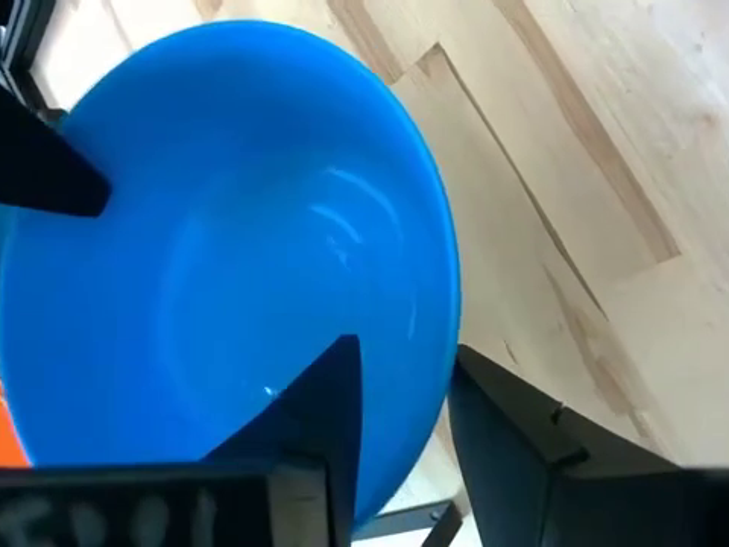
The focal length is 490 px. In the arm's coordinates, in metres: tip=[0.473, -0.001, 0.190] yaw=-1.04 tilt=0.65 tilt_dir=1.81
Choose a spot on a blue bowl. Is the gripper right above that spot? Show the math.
Blue bowl: at (266, 245)
Where the gripper would land: (588, 266)
Error right in the image ≈ -0.059 m
Error up in the image ≈ 0.022 m
Image right, in the arm's axes = (cos(yaw), sin(yaw)) = (cos(-1.04), sin(-1.04)) = (0.506, -0.862)
Image up, in the arm's axes = (-sin(yaw), cos(yaw)) = (0.862, 0.506)
Move = error right × image right + error up × image up = -0.059 × (0.506, -0.862) + 0.022 × (0.862, 0.506) = (-0.011, 0.062) m
Target = tip + move = (0.473, -0.001) + (-0.011, 0.062) = (0.462, 0.061) m
Length of the move = √((-0.011)² + 0.062²) = 0.063 m
Lined up (within 0.02 m)? 0.063 ≥ 0.02, so no
